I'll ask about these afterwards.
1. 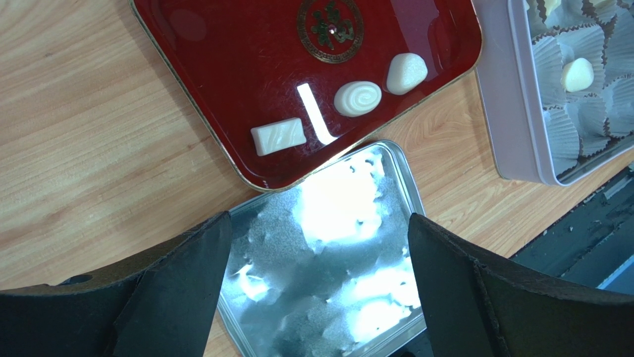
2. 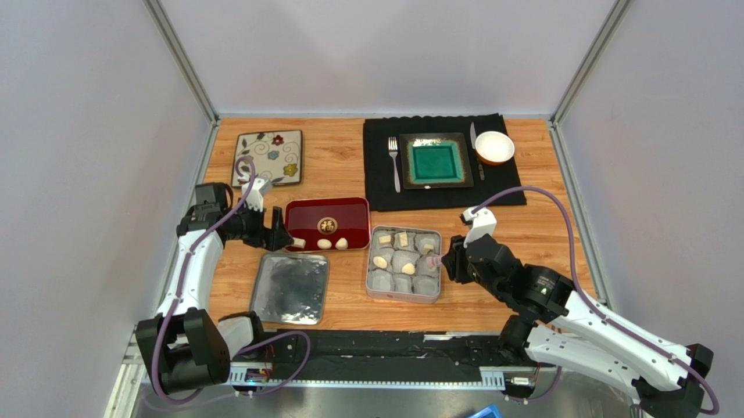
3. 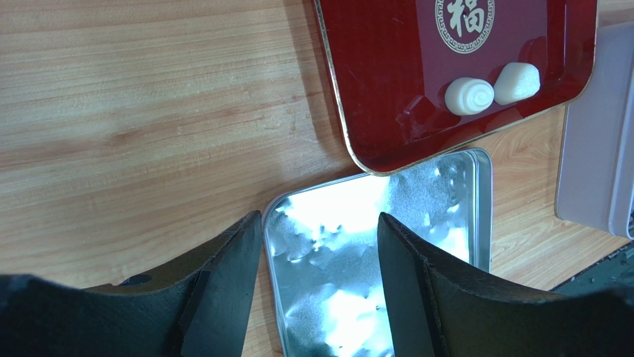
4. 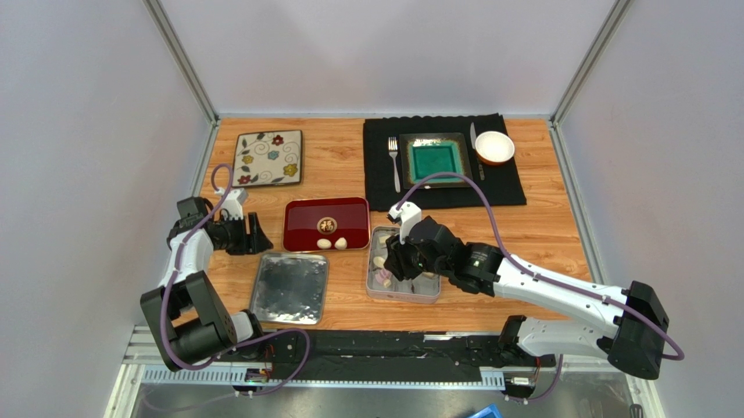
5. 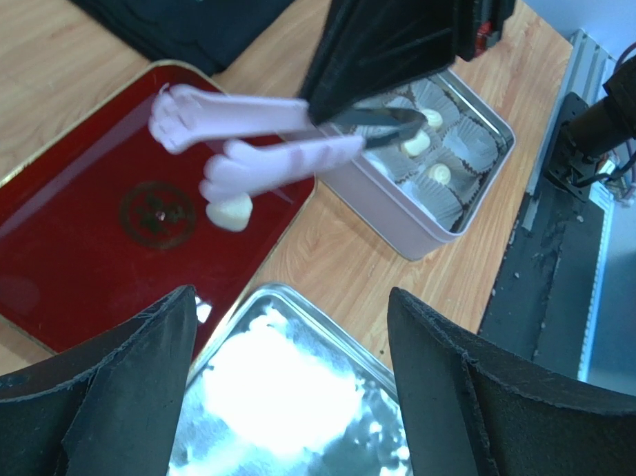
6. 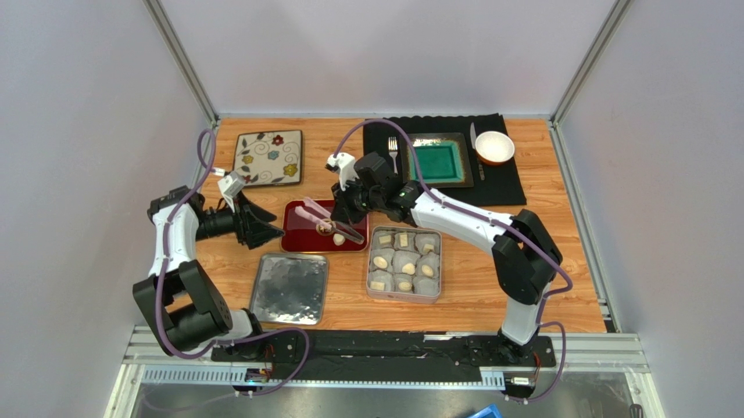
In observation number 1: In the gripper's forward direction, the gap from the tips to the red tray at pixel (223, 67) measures 122 mm.
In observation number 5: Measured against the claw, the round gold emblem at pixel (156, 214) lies left.
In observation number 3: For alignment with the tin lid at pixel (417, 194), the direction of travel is right.
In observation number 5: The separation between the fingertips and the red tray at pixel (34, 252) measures 218 mm.
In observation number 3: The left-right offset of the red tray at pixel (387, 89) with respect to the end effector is 42 mm to the right.
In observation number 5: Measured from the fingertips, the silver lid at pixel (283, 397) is 189 mm away.
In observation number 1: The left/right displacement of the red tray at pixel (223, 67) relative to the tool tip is 68 mm to the left.
